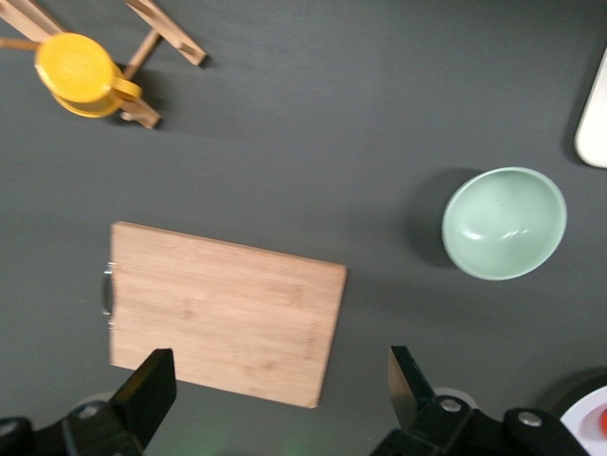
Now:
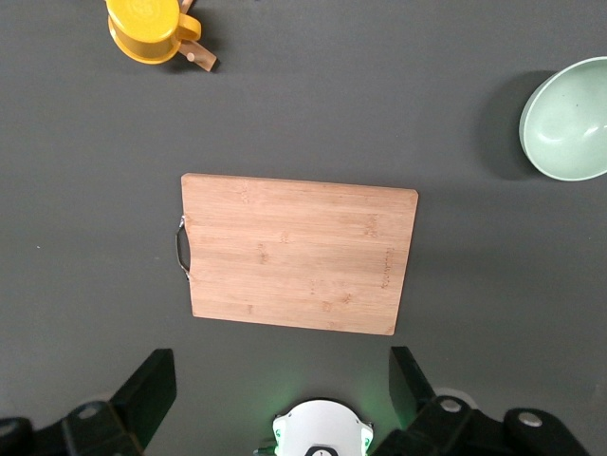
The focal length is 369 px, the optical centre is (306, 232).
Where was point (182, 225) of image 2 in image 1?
[109, 272]
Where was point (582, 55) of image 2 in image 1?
[507, 161]
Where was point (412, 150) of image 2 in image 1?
[343, 227]
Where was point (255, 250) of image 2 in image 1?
[180, 306]
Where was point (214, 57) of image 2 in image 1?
[157, 115]
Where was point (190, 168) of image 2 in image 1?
[122, 217]
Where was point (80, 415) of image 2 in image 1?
on the gripper
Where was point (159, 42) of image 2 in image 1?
[92, 101]
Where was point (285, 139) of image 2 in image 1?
[220, 201]
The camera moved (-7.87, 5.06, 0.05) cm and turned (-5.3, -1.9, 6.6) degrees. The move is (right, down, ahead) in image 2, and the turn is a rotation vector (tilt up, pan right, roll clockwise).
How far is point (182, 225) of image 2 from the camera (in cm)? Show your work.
Same point in image 1: (109, 272)
Lens distortion: small
With the camera's turn undone = (109, 272) rotated by (5.3, 1.9, -6.6) degrees = (130, 258)
Disparity in x = 130 - 182 = -52 px
Pixels from centre = 130 - 306 = -176 px
Depth = (focal length * move right - pixels from centre * move ahead) / disparity = (369 * (-7.87) - (-176) * 0.05) / (-52) = (-2904.03 - (-8.8)) / (-52) = -2895.23 / (-52) = 55.7 cm
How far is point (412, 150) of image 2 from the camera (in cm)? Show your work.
Same point in image 1: (343, 227)
Lens distortion: small
With the camera's turn undone = (343, 227) rotated by (5.3, 1.9, -6.6) degrees = (353, 188)
Disparity in x = 353 - 412 = -59 px
Pixels from centre = 353 - 306 = 47 px
Depth = (focal length * move right - pixels from centre * move ahead) / disparity = (369 * (-7.87) - 47 * 0.05) / (-59) = (-2904.03 - 2.35) / (-59) = -2906.38 / (-59) = 49.3 cm
